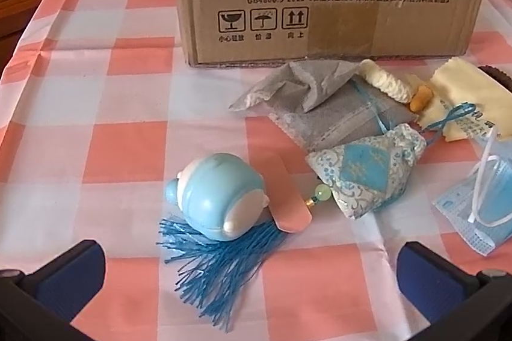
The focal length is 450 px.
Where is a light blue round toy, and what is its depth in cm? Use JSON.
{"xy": [218, 195], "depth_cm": 22.6}
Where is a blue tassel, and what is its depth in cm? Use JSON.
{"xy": [215, 264], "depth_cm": 23.8}
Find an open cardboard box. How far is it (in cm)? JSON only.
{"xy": [330, 18], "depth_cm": 33.9}
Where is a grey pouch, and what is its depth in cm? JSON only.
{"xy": [317, 102], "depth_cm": 30.4}
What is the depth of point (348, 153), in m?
0.270
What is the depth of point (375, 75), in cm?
32.0
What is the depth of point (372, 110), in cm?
30.9
